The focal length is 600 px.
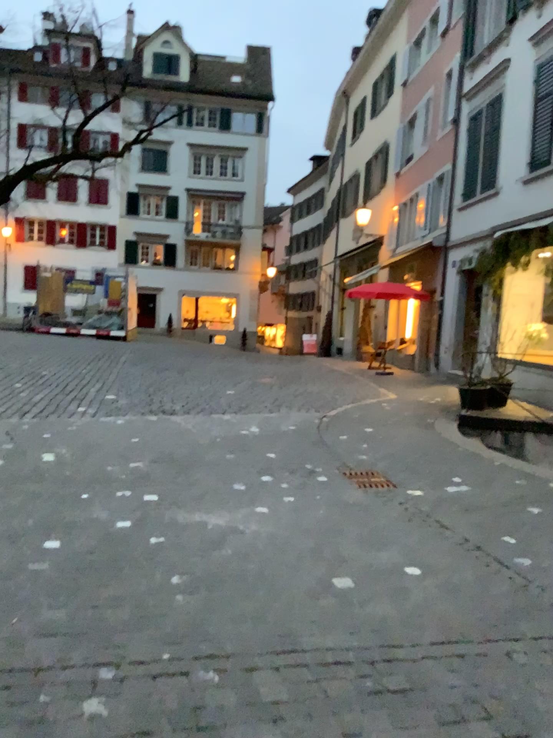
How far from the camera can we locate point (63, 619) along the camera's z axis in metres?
2.56

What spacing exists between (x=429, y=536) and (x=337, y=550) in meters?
0.75

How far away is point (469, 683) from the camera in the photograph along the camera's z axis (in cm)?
235

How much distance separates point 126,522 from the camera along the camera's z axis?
3830 mm

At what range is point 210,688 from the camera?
2.17m

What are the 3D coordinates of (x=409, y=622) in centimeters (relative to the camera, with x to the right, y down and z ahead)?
(62, 121, 280)

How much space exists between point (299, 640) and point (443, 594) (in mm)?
969

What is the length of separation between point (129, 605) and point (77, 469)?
90.2 inches

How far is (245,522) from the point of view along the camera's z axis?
405 centimetres

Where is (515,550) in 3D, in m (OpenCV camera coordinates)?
(1.53, 1.21, 3.85)

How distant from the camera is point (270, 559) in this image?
3430mm

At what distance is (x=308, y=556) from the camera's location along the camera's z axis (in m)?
3.52

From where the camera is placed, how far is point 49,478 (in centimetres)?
454

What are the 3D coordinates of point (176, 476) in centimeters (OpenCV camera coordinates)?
(-82, 94, 497)

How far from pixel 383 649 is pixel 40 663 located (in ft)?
4.48

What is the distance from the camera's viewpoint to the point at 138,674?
2.21m
